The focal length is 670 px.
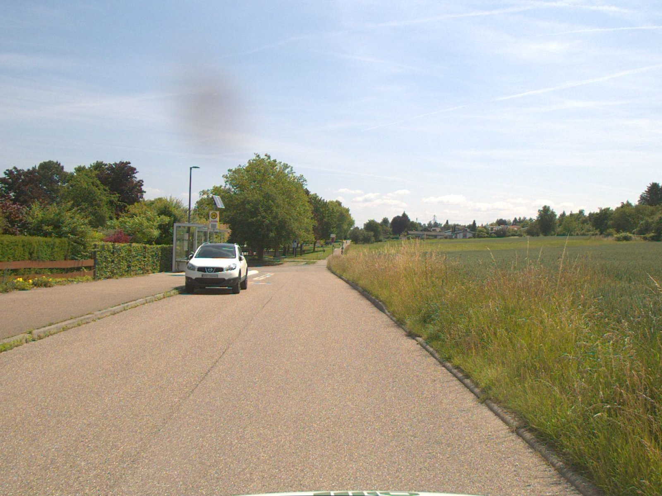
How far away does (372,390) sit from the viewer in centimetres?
717

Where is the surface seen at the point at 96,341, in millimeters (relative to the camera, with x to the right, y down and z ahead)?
(-3657, 1394, 10417)

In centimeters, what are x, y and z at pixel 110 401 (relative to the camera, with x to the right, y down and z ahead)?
(-215, 142, 651)

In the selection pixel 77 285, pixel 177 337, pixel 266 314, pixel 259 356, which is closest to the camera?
pixel 259 356

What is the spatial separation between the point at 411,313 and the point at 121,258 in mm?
18245

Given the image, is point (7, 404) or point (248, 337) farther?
point (248, 337)

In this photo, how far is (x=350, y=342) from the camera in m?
10.7

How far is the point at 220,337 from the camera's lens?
1121 centimetres

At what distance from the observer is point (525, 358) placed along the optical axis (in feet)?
21.0

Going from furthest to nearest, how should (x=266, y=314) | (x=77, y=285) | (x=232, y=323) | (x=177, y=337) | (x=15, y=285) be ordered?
(x=77, y=285)
(x=15, y=285)
(x=266, y=314)
(x=232, y=323)
(x=177, y=337)

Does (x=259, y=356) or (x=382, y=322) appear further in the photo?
(x=382, y=322)

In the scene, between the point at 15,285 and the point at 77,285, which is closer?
the point at 15,285

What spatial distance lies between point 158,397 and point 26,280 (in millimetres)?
13780

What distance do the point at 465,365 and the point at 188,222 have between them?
3634cm

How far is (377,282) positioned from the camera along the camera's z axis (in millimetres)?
18972

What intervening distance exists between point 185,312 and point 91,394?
8507 millimetres

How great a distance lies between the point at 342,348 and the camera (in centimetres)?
1005

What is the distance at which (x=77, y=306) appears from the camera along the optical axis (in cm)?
1483

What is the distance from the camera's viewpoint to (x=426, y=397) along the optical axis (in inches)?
269

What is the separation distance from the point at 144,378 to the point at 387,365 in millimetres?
3027

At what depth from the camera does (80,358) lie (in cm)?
881

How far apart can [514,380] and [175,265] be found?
31.0 meters

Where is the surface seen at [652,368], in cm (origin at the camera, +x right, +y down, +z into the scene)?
(200, 71, 417)
